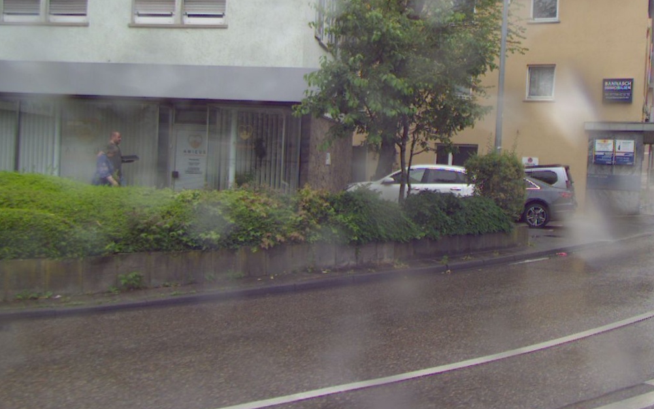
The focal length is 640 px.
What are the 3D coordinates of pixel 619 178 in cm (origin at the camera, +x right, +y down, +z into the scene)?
(1044, -90, 2260)

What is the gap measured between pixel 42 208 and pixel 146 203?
4.17 ft

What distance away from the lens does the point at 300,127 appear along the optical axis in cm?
1531

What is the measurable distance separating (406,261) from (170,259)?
3748 millimetres

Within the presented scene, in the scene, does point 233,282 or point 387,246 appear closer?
point 233,282

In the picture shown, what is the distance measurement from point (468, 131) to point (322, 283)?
55.3ft

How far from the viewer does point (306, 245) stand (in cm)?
954

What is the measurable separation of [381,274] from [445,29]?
4.06 m

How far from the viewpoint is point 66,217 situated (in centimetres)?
803

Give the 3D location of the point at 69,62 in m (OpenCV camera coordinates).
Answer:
(-5.42, -2.89, 13.63)

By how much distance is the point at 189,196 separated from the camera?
28.9ft

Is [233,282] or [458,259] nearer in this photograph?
[233,282]

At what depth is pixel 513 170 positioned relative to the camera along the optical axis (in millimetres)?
12894

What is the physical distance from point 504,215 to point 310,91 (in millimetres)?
4687

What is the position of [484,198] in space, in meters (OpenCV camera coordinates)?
(3.02, -0.12, 12.20)

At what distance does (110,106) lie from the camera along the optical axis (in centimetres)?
1467

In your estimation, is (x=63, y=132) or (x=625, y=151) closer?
(x=63, y=132)

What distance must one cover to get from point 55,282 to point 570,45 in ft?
67.7

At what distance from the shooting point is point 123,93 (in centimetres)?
1447

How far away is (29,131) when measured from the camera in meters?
15.1

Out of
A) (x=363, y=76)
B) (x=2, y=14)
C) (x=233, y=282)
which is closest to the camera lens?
(x=233, y=282)

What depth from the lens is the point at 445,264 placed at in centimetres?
1077

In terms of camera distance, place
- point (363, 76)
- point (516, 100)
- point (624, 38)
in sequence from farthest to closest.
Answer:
point (516, 100) > point (624, 38) > point (363, 76)
